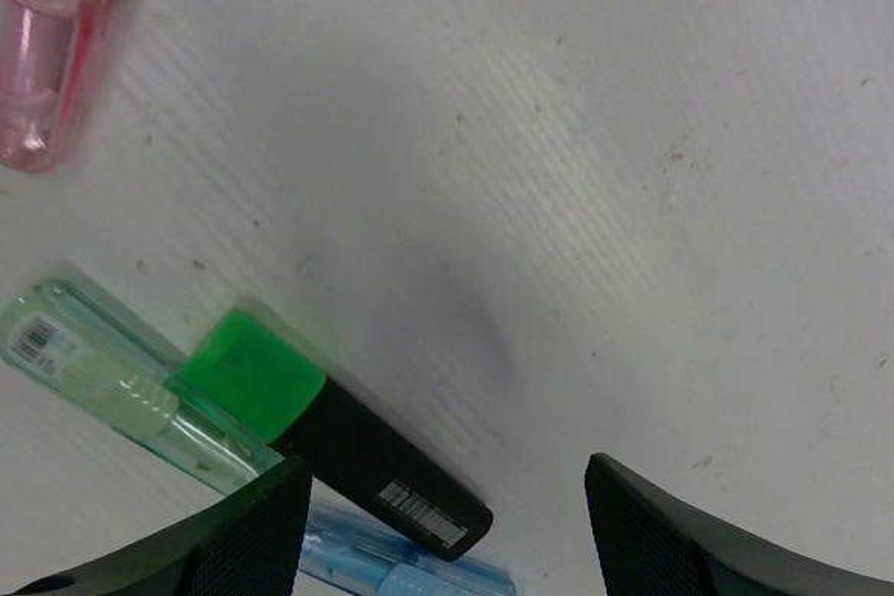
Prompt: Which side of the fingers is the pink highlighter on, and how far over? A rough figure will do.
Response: 4 in left, approximately.

